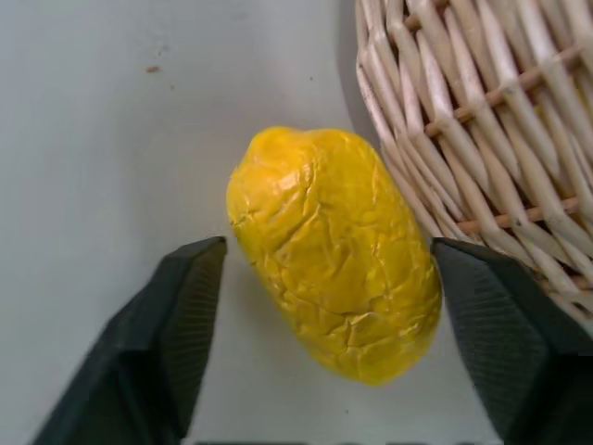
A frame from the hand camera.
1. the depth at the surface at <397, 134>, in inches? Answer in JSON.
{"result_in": 4.8}
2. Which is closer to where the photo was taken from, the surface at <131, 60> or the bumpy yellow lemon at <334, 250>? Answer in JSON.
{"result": "bumpy yellow lemon at <334, 250>"}
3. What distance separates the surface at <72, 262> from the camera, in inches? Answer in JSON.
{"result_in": 3.5}
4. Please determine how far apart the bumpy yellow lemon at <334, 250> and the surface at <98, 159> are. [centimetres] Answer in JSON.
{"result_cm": 6.7}
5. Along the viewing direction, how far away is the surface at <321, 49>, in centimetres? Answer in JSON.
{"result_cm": 14.0}
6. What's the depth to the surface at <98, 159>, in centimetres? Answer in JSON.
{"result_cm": 9.8}
